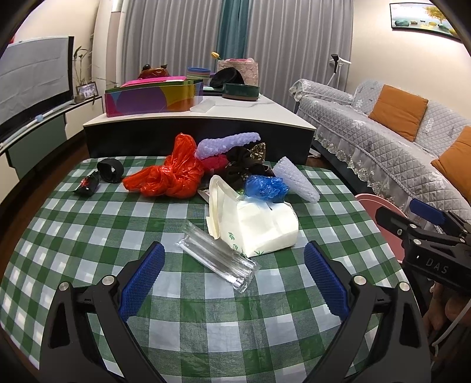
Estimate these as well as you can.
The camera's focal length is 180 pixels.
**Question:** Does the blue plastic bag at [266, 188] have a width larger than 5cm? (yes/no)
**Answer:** No

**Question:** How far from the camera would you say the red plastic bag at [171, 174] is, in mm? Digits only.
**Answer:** 257

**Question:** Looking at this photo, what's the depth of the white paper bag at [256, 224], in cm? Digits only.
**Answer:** 23.5

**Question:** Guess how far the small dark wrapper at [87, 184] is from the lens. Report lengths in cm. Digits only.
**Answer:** 25.5

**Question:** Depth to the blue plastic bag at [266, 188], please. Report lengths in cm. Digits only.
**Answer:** 24.0

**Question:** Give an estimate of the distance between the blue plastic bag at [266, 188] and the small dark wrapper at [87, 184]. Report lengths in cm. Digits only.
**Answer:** 31.9

